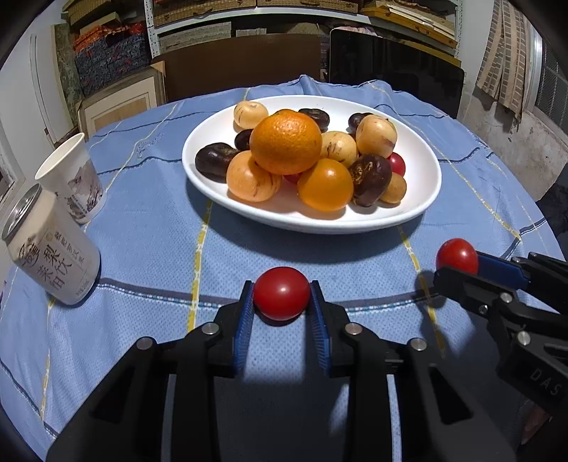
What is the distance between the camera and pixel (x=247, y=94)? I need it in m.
0.370
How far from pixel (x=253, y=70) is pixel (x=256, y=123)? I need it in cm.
96.4
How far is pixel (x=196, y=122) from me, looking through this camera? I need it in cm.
30.3
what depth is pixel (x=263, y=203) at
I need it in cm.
16.2
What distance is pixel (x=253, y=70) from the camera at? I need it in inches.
34.7
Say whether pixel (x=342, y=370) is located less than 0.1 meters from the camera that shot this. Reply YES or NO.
YES
